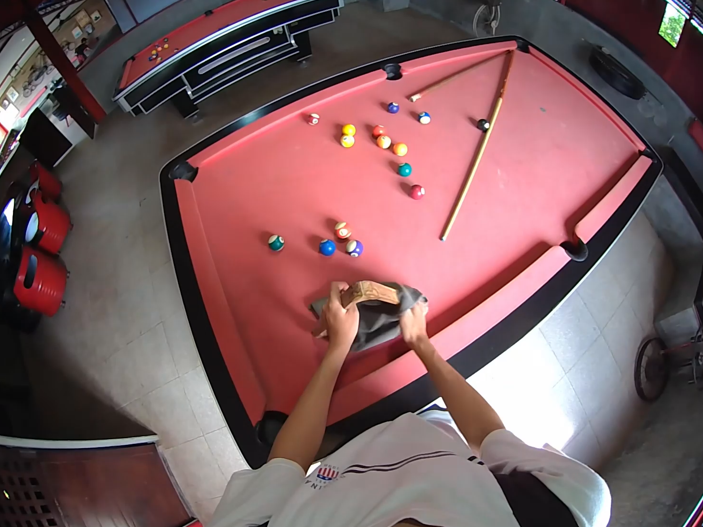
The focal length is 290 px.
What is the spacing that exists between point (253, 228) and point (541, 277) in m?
0.86

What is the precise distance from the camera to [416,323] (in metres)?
0.59

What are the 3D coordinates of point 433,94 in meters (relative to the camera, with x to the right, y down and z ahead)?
(0.336, -0.673, 1.008)

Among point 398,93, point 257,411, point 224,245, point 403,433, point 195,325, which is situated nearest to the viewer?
point 403,433

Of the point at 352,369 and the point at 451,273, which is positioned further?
the point at 451,273

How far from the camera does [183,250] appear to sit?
83.0 cm

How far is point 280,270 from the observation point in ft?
2.64

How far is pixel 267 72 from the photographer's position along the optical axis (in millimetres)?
2219

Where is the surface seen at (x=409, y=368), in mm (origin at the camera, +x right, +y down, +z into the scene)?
(140, 249, 660)

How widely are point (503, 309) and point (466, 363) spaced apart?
180 millimetres

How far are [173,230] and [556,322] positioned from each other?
6.022ft

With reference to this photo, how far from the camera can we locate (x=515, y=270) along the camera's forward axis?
74.9cm

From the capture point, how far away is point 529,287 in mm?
692

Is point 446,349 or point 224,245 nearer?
point 446,349

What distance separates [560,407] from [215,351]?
5.469 ft

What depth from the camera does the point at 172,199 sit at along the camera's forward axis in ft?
2.99

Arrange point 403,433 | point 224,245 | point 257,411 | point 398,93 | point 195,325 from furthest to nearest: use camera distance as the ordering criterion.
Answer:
point 398,93 > point 224,245 > point 195,325 > point 257,411 > point 403,433

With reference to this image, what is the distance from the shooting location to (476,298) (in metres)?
0.74

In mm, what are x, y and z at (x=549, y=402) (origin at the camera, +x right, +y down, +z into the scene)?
(1060, 738, 1168)

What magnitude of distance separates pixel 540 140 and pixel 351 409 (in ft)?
3.74

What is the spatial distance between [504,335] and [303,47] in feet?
9.09

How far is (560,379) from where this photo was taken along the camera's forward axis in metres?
1.20
